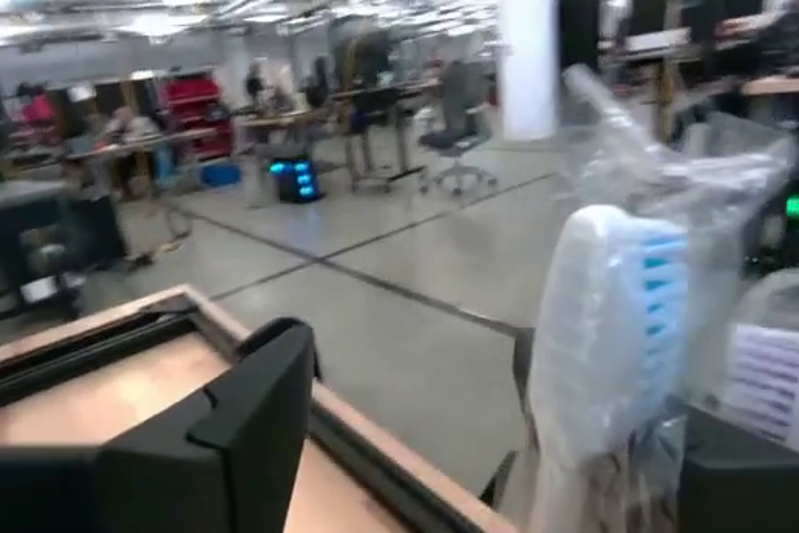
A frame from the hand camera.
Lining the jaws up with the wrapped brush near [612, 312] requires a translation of 2.5 cm right and 2.4 cm up.
